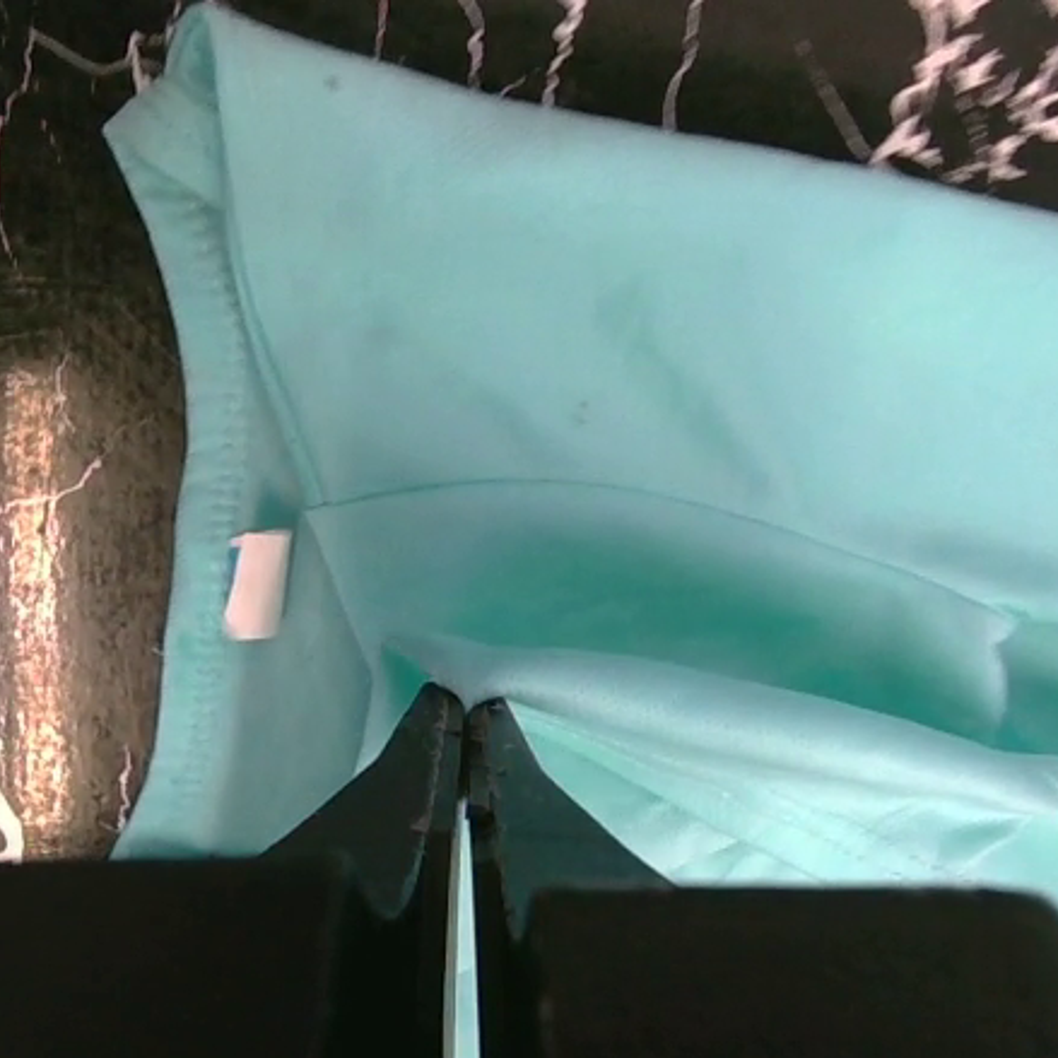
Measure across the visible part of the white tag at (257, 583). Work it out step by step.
Physical span ≈ 2.5 cm
Edge pixels: (253, 641), (261, 532)
Span in the image = √((261 - 253)² + (641 - 532)²) = 109 px
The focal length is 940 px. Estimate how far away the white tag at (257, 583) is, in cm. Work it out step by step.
Distance from the camera = focal length × physical span / span in the image = 940 × 2.5 / 109 = 21.6 cm
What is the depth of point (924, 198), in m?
0.21
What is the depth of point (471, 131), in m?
0.19
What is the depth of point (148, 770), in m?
0.22
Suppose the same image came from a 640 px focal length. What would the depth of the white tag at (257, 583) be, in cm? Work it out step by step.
Distance from the camera = focal length × physical span / span in the image = 640 × 2.5 / 109 = 14.7 cm
